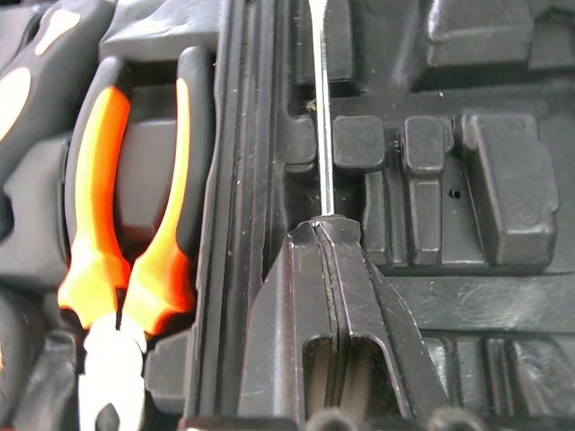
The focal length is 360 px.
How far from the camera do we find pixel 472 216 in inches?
4.41

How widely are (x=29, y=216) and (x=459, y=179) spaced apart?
0.149 metres

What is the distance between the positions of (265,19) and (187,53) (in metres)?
0.032

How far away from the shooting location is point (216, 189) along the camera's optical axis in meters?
0.114

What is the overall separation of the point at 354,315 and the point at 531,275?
82 millimetres

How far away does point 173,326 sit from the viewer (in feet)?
0.362

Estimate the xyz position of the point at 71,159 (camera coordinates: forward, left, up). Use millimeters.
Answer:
(126, 77, 21)

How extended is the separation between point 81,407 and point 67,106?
0.357 ft

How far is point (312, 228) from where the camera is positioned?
0.097 m

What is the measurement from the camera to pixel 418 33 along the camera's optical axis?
0.429 feet

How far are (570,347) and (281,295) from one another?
0.323 ft

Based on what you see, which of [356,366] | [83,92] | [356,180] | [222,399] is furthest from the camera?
[83,92]

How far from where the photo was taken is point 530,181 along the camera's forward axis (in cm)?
10.4

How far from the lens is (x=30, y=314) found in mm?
118

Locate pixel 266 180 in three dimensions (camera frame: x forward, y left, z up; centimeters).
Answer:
(11.2, 0.6, 1.1)

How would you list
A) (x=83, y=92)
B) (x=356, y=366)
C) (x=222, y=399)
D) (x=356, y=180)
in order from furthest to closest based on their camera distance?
1. (x=83, y=92)
2. (x=356, y=180)
3. (x=222, y=399)
4. (x=356, y=366)

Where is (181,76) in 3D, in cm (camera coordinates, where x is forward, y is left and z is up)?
(12.8, 3.8, 5.1)

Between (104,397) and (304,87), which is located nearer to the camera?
(104,397)

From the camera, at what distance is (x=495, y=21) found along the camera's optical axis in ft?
0.396

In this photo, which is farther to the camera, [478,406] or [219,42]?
[219,42]

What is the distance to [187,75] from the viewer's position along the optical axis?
128 millimetres

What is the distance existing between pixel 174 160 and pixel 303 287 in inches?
3.27
